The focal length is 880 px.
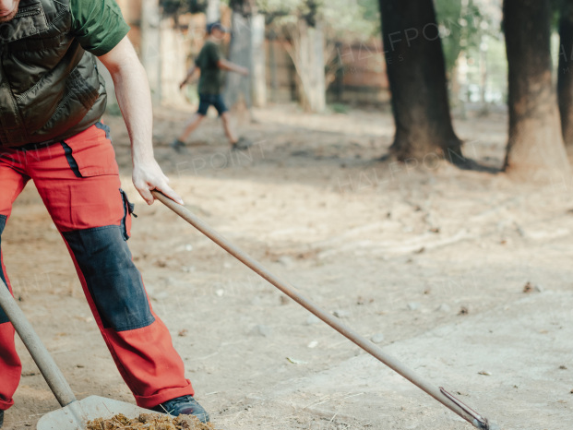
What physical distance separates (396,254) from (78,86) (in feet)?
12.7

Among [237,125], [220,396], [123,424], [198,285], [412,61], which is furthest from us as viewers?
[237,125]

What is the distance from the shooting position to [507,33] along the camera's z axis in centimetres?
932

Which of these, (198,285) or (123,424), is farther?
(198,285)

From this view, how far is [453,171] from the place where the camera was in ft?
31.9

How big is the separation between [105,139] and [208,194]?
5807 millimetres

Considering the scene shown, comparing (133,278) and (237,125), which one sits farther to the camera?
(237,125)

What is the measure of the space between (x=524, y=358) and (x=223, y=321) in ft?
5.36

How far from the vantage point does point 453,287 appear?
212 inches

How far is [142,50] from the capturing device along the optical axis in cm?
1942

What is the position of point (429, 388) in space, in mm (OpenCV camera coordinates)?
(441, 536, 2689)

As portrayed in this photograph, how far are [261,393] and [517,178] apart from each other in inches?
249

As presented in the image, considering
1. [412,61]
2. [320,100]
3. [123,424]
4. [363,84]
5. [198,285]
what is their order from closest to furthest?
[123,424] < [198,285] < [412,61] < [320,100] < [363,84]

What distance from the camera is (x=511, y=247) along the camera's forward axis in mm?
6609

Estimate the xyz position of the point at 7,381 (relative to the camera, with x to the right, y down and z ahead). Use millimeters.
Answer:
(-960, 576, 3083)

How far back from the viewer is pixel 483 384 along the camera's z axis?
359 cm

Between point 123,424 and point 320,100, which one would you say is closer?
point 123,424

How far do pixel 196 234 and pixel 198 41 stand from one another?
47.8ft

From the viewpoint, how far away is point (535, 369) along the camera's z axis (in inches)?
149

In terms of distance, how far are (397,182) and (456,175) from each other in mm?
669

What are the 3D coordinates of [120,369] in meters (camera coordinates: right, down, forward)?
(-0.57, 0.53, 3.06)

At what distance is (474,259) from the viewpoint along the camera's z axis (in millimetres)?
6194

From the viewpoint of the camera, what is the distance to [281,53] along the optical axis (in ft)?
81.8
